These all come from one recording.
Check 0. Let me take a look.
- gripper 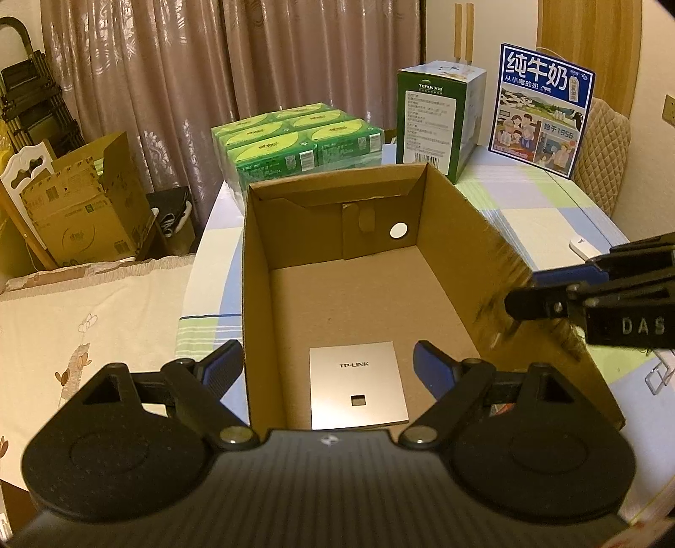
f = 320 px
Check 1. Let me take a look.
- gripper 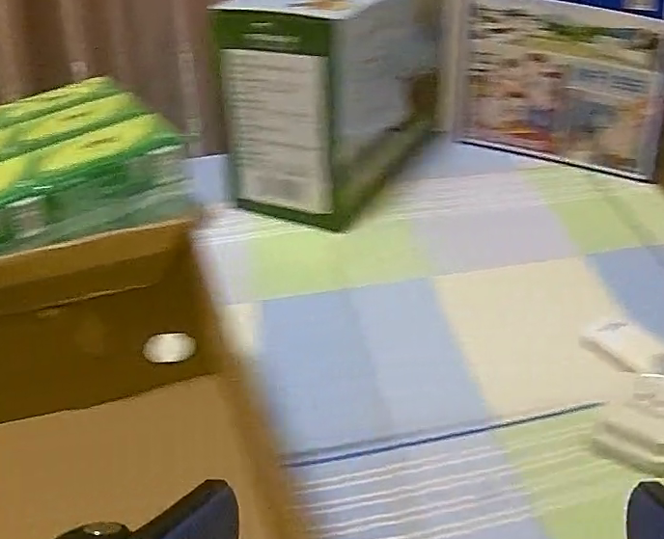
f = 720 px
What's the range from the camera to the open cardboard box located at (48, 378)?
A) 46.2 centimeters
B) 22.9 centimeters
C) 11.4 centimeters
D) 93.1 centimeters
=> A) 46.2 centimeters
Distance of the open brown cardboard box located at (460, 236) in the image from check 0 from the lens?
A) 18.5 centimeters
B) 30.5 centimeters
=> B) 30.5 centimeters
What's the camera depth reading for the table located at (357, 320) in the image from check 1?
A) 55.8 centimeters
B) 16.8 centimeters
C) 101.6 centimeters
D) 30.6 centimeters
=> A) 55.8 centimeters
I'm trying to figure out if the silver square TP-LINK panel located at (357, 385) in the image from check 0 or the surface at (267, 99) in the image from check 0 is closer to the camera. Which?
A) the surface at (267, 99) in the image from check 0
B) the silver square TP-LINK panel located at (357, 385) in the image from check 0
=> B) the silver square TP-LINK panel located at (357, 385) in the image from check 0
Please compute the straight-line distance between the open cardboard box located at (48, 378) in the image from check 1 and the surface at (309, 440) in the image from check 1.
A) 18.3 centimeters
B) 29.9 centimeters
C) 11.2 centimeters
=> A) 18.3 centimeters
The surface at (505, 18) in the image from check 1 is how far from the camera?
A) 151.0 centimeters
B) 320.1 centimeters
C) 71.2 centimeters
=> C) 71.2 centimeters
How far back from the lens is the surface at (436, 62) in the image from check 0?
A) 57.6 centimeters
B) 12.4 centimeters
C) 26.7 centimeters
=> A) 57.6 centimeters
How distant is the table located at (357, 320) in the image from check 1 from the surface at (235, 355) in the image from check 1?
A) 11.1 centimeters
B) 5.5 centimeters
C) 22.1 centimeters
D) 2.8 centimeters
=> C) 22.1 centimeters
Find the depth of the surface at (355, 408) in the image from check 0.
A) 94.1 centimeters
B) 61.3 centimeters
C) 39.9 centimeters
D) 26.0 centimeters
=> D) 26.0 centimeters
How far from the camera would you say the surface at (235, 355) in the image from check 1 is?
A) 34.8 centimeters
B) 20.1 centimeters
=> A) 34.8 centimeters
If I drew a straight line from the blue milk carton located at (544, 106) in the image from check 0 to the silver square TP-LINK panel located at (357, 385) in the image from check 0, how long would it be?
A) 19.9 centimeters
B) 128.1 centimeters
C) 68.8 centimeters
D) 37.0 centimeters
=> C) 68.8 centimeters
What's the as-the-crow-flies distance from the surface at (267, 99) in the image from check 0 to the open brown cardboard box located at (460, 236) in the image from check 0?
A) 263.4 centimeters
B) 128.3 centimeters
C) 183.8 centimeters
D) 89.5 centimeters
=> B) 128.3 centimeters
